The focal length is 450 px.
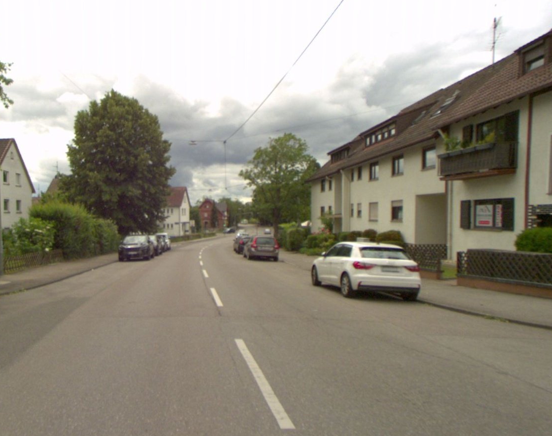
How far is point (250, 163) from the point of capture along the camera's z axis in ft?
177

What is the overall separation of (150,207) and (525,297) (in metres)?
35.1

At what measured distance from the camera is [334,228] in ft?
114

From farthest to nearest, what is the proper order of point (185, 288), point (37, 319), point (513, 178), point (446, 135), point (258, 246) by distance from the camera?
point (258, 246) → point (446, 135) → point (513, 178) → point (185, 288) → point (37, 319)

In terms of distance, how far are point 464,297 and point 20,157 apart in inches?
1701

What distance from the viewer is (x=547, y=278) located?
41.1 feet

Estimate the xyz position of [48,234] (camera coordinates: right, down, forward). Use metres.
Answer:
(-11.32, 0.79, 20.31)

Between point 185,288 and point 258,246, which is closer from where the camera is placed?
point 185,288

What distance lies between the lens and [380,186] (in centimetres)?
3248

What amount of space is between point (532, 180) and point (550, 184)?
0.77 meters

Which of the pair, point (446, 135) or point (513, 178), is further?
point (446, 135)

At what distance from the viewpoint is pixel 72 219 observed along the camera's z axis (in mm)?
23090

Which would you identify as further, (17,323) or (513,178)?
(513,178)

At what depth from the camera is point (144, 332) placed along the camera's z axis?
723 cm

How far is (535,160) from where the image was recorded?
61.5 ft

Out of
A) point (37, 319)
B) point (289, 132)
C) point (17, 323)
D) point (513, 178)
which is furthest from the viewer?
point (289, 132)

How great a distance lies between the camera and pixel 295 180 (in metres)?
57.6

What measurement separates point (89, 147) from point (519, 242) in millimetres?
35961

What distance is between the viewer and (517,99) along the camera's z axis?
19800 millimetres

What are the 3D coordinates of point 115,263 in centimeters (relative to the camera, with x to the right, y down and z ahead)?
(-881, 249, 2310)

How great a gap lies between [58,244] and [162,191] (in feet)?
69.0

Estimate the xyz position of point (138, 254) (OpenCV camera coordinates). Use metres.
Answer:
(-7.99, 2.06, 24.49)

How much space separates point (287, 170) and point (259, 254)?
27.6 meters
